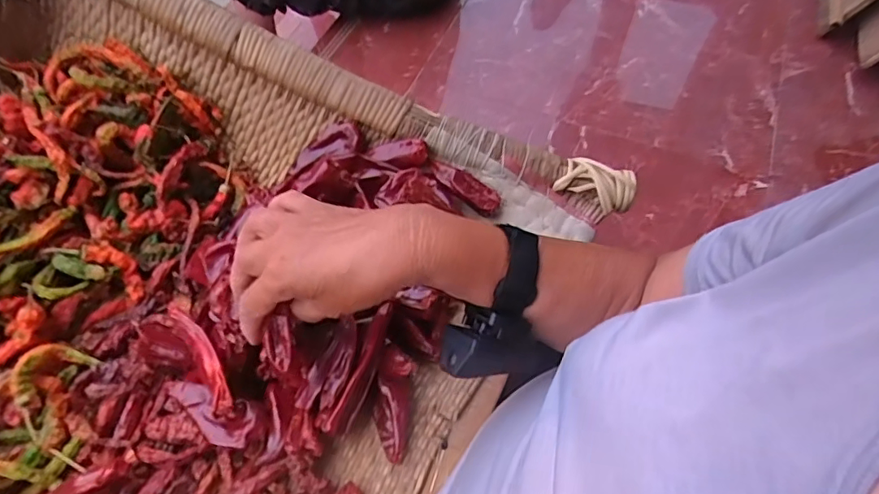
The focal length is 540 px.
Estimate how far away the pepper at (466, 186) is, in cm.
51.7
